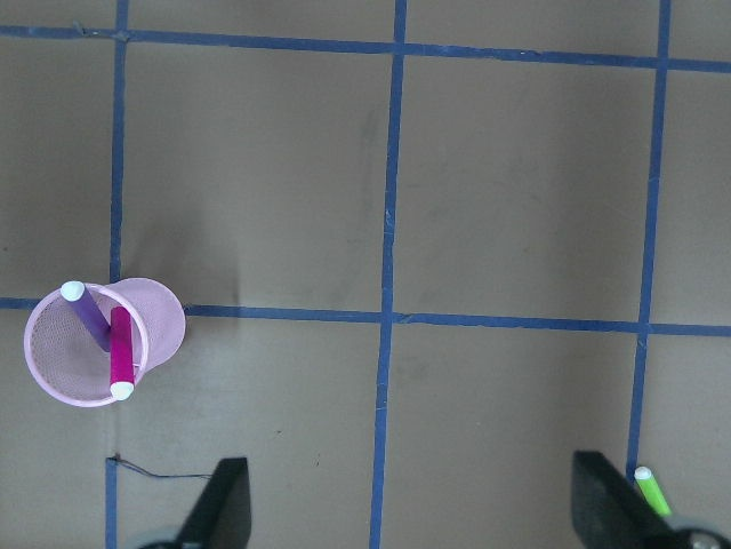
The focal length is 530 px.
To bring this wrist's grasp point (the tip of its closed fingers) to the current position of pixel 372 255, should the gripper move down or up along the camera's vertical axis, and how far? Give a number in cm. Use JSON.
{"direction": "up", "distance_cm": 7.6}

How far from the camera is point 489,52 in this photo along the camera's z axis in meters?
0.466

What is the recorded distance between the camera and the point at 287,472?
49.7 cm

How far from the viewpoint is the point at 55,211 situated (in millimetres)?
473

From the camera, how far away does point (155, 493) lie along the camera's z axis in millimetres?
497

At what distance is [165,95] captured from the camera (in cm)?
46.4

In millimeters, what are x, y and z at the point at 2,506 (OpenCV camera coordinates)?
(-343, 217, 496)

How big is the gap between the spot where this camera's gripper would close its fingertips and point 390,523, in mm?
386

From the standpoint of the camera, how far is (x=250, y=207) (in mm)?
475

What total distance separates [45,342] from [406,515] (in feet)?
1.135

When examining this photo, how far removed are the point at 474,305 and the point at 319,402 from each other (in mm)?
168

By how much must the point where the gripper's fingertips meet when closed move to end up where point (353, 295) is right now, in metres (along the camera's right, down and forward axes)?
(-0.024, -0.040, 0.323)

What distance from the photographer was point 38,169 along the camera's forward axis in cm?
46.9

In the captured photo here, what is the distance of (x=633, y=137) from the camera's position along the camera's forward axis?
475 mm

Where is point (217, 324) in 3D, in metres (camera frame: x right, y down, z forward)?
(-0.136, 0.044, 0.484)

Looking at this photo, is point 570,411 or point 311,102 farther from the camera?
point 570,411

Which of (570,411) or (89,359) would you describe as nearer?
(89,359)

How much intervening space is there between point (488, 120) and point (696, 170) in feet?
0.639

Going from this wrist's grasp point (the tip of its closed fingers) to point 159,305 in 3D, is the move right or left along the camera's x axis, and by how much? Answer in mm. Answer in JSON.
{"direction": "left", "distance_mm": 181}

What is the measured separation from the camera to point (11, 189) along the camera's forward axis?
470 millimetres

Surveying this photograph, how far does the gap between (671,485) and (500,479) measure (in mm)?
163

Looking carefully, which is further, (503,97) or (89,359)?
(503,97)

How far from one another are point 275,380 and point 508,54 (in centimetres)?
35.9

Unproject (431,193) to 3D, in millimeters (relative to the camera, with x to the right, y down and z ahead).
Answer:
(58, -74, 477)

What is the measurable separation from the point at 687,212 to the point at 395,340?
0.950 ft
